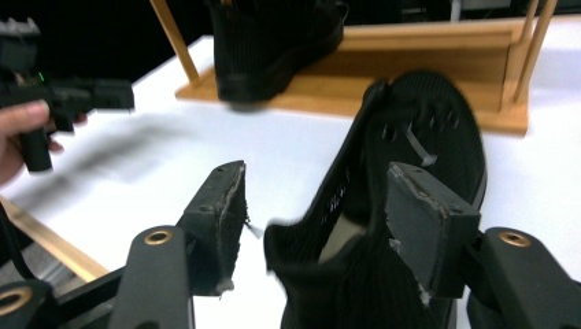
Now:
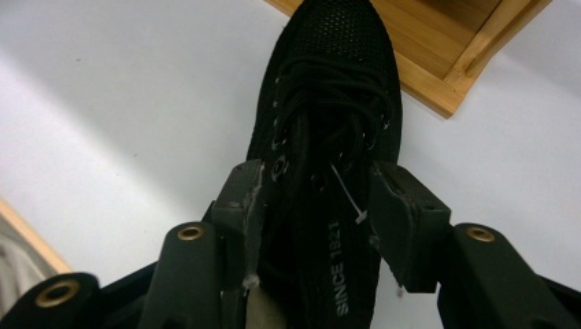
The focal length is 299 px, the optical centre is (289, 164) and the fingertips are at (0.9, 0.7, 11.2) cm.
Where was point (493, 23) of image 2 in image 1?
[512, 73]
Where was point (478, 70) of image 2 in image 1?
[524, 97]
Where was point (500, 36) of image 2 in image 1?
[523, 75]
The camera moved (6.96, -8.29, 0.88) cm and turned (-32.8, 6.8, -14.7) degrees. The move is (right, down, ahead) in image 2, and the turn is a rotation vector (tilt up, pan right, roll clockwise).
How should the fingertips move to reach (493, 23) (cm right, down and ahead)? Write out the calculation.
In image 1: (512, 73)
Lens distortion: small
Corrected for the turn = (512, 73) rotated by (32.8, -6.8, 14.7) degrees = (569, -72)
Shift in y = -72 − 23 = -95 px
Pixels from centre = -72 − 164 = -236 px
Depth = (focal length × move down − pixels from centre × move ahead) ÷ shift = (299 × (-8.29) − (-236) × 0.88) ÷ (-95) = (-2478.71 − (-207.68)) ÷ (-95) = -2271.03 ÷ (-95) = 23.9 cm
Right of the camera ≈ 16.5 cm
Down from the camera ≈ -11.3 cm
Offset = (right, down, depth) − fingertips = (16.5, -11.3, 23.9) − (0.9, 0.7, 11.2) = (15.6, -12.0, 12.7) cm
Is that point where the fingertips would close? no
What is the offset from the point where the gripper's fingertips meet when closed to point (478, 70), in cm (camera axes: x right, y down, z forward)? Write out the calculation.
In image 1: (524, 97)
Lens distortion: small
Corrected for the turn = (524, 97) rotated by (32.8, -6.8, 14.7) degrees = (559, -33)
Shift in y = -33 − 70 = -103 px
Pixels from centre = -33 − 164 = -197 px
Depth = (focal length × move down − pixels from centre × move ahead) ÷ shift = (299 × (-8.29) − (-197) × 0.88) ÷ (-103) = (-2478.71 − (-173.36)) ÷ (-103) = -2305.35 ÷ (-103) = 22.4 cm
Right of the camera ≈ 14.3 cm
Down from the camera ≈ -7.1 cm
Offset = (right, down, depth) − fingertips = (14.3, -7.1, 22.4) − (0.9, 0.7, 11.2) = (13.4, -7.8, 11.2) cm
Is that point where the fingertips would close? no
